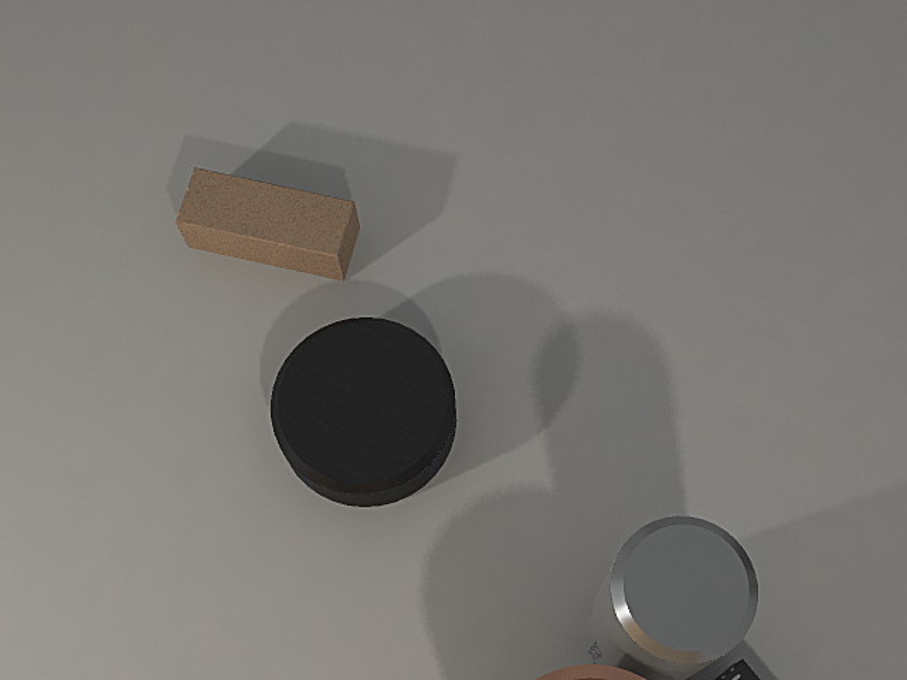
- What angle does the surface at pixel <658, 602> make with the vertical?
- 90 degrees.
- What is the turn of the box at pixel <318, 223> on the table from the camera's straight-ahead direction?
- 73 degrees.
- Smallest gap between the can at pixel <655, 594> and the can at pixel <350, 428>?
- 9.3 cm.
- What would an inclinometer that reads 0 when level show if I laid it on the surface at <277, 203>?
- 0 degrees.
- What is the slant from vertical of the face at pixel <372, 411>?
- 90 degrees.
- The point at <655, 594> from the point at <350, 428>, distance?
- 18.0 cm.
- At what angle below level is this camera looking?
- 70 degrees.
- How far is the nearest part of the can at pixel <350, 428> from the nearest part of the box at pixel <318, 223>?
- 3.2 cm.
